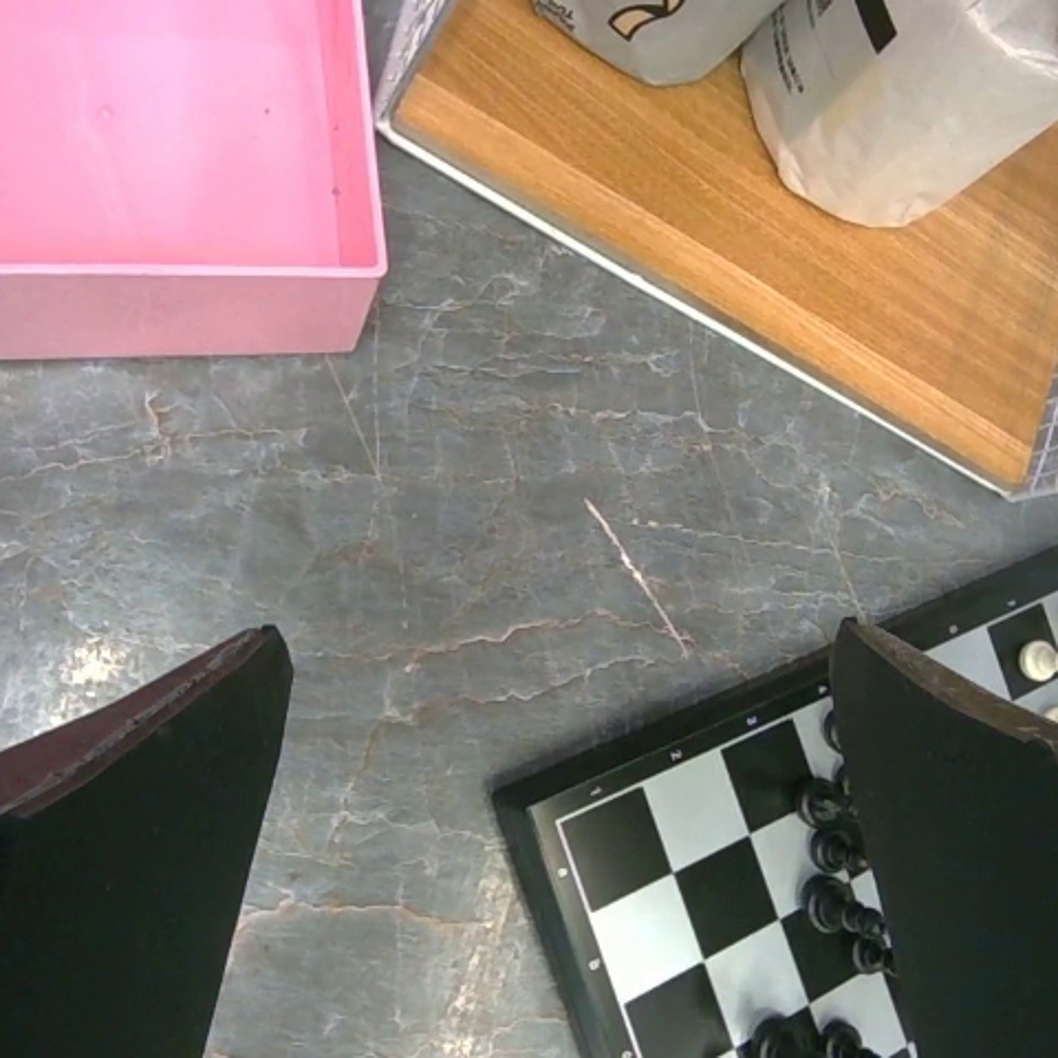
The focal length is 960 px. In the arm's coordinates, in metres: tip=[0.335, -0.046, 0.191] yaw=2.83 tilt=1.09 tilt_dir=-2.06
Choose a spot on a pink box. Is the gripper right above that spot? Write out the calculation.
Pink box: at (38, 177)
Spot straight below the gripper: (388, 681)
Gap right in the picture ≈ -0.118 m
Gap up in the picture ≈ 0.156 m
Picture right, in the arm's axes = (cos(yaw), sin(yaw)) = (cos(2.83), sin(2.83)) = (-0.952, 0.307)
Picture up, in the arm's axes = (-sin(yaw), cos(yaw)) = (-0.307, -0.952)
Move = gap right × picture right + gap up × picture up = -0.118 × (-0.952, 0.307) + 0.156 × (-0.307, -0.952) = (0.064, -0.185) m
Target = tip + move = (0.335, -0.046) + (0.064, -0.185) = (0.399, -0.231) m
Distance to move = √(0.064² + (-0.185)²) = 0.196 m
Lined up (within 0.02 m)? 0.196 ≥ 0.02, so no
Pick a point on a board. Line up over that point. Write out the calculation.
Board: at (655, 832)
Spot straight below the gripper: (388, 681)
Gap right in the picture ≈ 0.090 m
Gap up in the picture ≈ -0.051 m
Picture right, in the arm's axes = (cos(yaw), sin(yaw)) = (cos(2.83), sin(2.83)) = (-0.952, 0.307)
Picture up, in the arm's axes = (-sin(yaw), cos(yaw)) = (-0.307, -0.952)
Move = gap right × picture right + gap up × picture up = 0.090 × (-0.952, 0.307) + (-0.051) × (-0.307, -0.952) = (-0.070, 0.076) m
Target = tip + move = (0.335, -0.046) + (-0.070, 0.076) = (0.265, 0.030) m
Distance to move = √((-0.070)² + 0.076²) = 0.103 m
Lined up before moving (within 0.02 m)? 0.103 ≥ 0.02, so no
